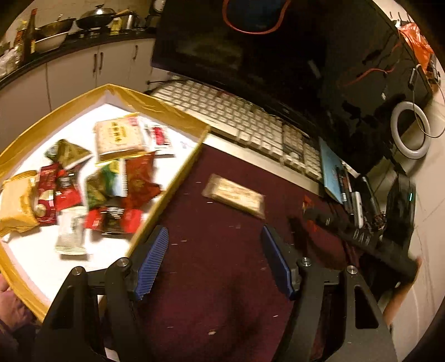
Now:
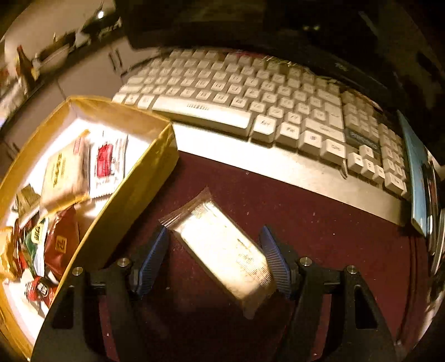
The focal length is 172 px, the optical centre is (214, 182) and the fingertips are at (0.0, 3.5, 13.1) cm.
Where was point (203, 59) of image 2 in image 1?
[209, 92]
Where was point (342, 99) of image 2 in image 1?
[283, 129]
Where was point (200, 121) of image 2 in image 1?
[213, 129]
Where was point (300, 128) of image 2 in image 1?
[260, 140]
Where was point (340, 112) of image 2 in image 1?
[280, 135]
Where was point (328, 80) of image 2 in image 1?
[276, 117]
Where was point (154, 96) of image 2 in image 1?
[184, 107]
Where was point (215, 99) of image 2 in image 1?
[219, 119]
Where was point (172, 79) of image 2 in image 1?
[193, 100]
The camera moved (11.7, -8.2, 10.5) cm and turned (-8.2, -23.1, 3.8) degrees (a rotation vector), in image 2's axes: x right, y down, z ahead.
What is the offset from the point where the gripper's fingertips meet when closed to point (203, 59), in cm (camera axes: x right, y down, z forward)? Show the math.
Same point in image 1: (209, 92)
Lens distortion: large, but it has little effect on this depth
Corrected for the turn = (209, 92) rotated by (8.2, 23.1, -3.8) degrees = (276, 48)
Disparity in x = 276 - 203 = 73 px
Pixels from centre = 276 - 214 = 62 px
Depth = (focal length · move right - pixels from centre · move ahead) / disparity = (172 · 11.7 - 62 · 10.5) / 73 = (2012.4 - 651) / 73 = 1361.4 / 73 = 18.6 cm
Right of the camera ≈ -1.5 cm
Down from the camera ≈ -16.5 cm
Offset = (right, down, depth) - fingertips = (-1.5, -16.5, 18.6) - (0.0, 3.5, 13.1) = (-1.5, -20.0, 5.5) cm
Between the fingers? no
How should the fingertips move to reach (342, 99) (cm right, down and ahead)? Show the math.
Same point in image 1: (283, 129)
Lens distortion: too large to triangulate
Depth by eye ≈ 15.4 cm
Right of the camera ≈ 16.3 cm
Down from the camera ≈ -10.6 cm
Offset = (right, down, depth) - fingertips = (16.3, -10.6, 15.4) - (0.0, 3.5, 13.1) = (16.3, -14.1, 2.3) cm
Between the fingers? no
